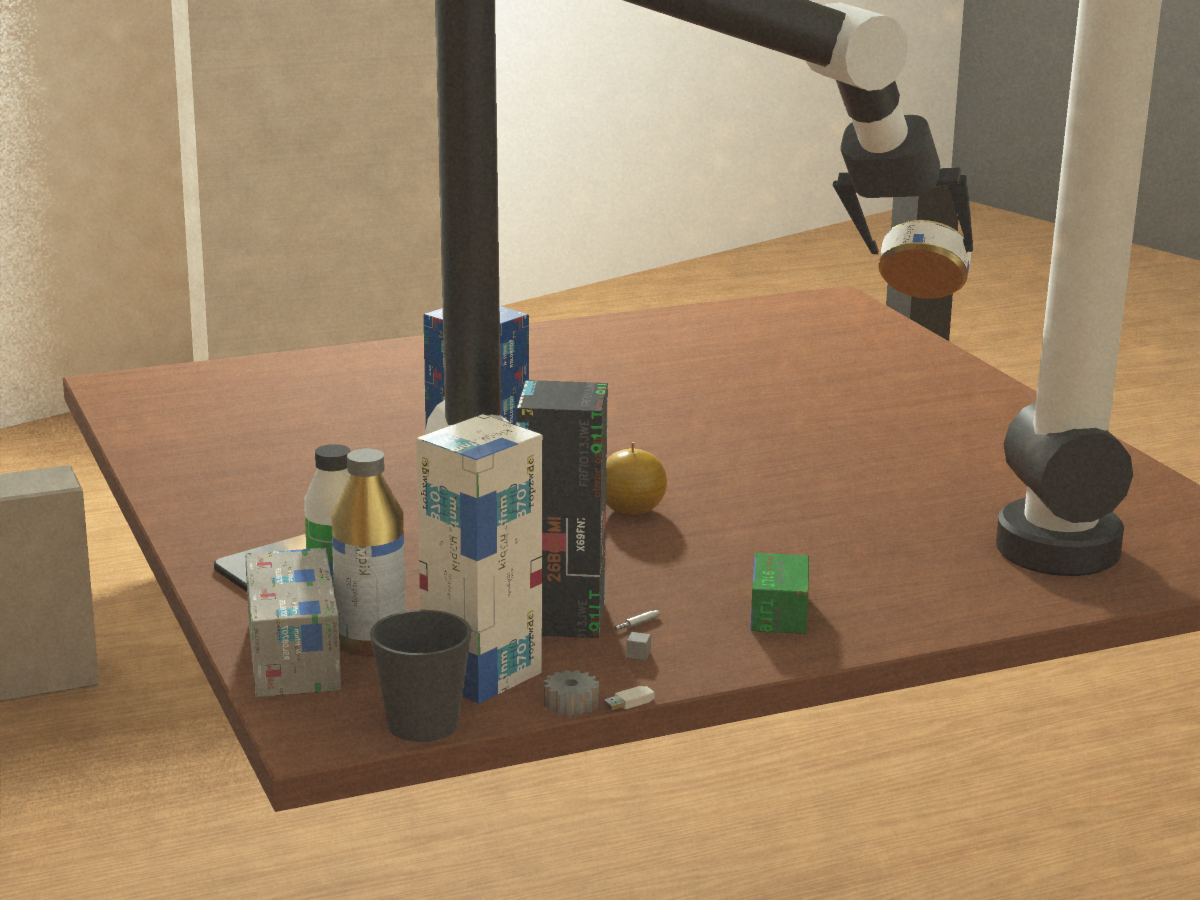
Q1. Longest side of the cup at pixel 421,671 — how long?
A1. 0.3 ft

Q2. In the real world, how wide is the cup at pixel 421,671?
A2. 0.2 ft

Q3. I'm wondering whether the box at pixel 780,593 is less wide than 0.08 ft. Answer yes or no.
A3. no

